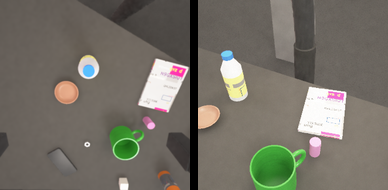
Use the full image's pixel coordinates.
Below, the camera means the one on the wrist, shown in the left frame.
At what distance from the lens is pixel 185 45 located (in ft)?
4.26

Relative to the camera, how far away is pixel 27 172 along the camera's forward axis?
665mm

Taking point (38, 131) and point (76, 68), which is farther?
point (38, 131)

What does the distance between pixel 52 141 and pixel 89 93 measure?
258mm

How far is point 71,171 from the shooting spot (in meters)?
0.66

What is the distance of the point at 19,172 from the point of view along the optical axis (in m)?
0.66

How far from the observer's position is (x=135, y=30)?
124.0 centimetres

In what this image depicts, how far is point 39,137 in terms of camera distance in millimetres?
613

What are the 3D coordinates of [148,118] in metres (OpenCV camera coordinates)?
(0.198, 0.088, 0.588)

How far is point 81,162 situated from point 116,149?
17.6 centimetres

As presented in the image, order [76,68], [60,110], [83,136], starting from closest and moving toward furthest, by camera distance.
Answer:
[76,68]
[60,110]
[83,136]

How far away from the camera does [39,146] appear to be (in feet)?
2.05

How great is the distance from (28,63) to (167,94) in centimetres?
50.6

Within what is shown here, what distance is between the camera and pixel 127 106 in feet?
1.93

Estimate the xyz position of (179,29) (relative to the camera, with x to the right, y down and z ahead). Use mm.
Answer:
(667, -517, 1257)

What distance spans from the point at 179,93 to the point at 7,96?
0.64m
